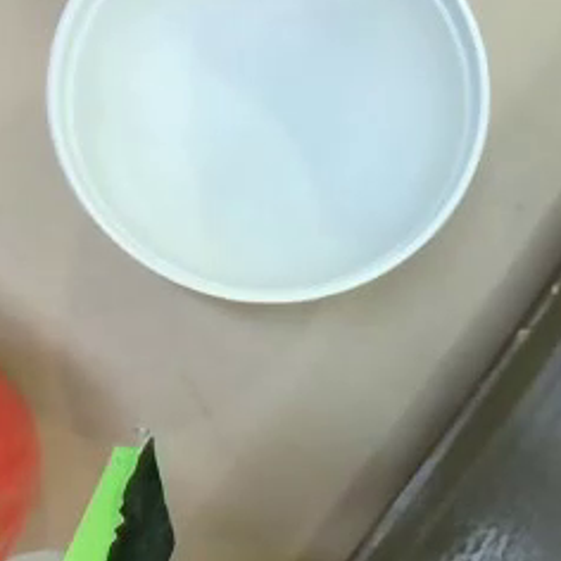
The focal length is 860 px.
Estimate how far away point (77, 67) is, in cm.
21.8
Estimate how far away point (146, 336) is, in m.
0.246
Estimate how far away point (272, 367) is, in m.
0.249
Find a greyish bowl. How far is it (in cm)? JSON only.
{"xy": [267, 93], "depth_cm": 26.0}
